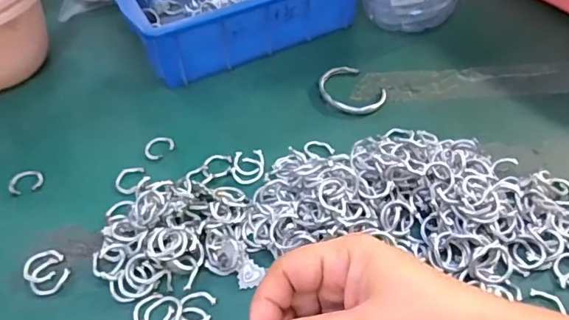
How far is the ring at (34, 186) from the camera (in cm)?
39.1
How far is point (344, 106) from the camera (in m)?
0.45
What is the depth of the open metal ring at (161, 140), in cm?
41.0
